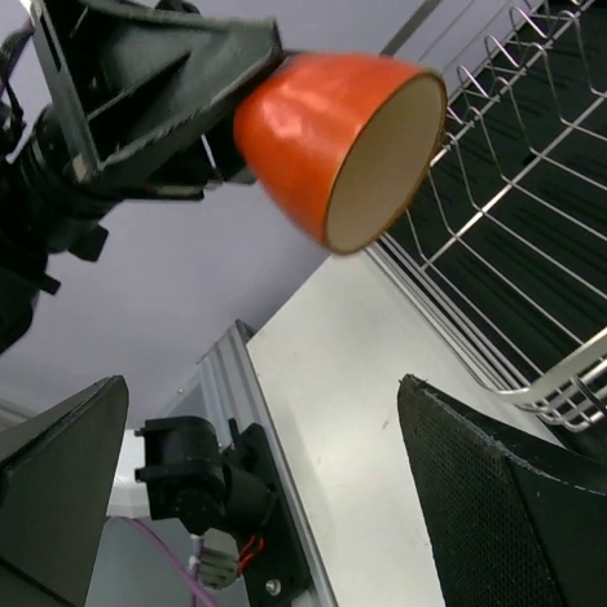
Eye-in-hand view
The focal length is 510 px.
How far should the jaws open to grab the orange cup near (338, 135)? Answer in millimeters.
Looks like 57 mm.

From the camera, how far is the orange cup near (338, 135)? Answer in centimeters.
Approximately 14.3 cm.

